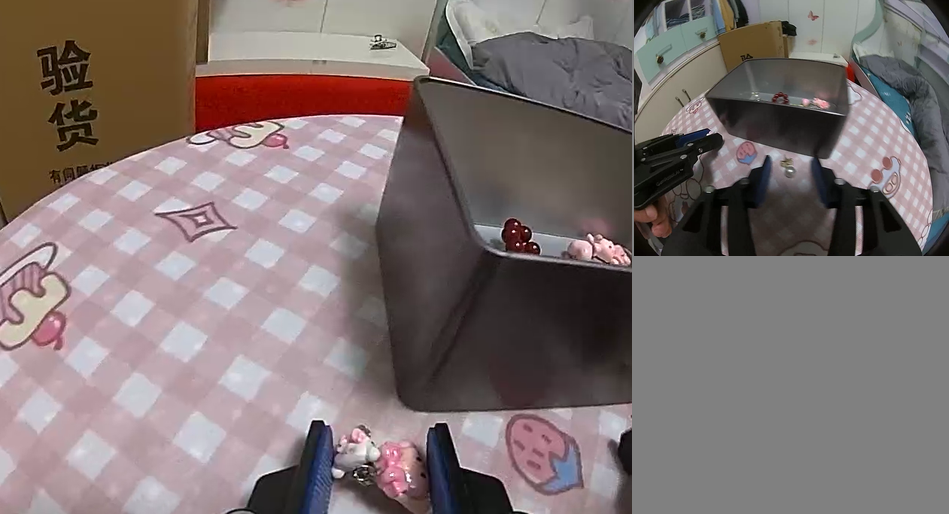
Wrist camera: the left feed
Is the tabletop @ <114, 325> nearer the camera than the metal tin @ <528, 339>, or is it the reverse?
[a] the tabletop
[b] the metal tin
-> [b]
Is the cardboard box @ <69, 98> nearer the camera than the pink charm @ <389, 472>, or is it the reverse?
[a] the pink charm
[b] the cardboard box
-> [a]
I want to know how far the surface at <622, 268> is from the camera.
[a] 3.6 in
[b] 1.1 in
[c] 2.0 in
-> [a]
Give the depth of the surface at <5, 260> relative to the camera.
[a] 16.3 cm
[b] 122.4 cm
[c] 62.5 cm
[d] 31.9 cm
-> [a]
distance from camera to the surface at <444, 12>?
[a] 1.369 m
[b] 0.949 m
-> [a]
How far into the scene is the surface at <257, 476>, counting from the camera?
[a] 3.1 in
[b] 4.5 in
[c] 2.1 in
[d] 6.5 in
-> [b]
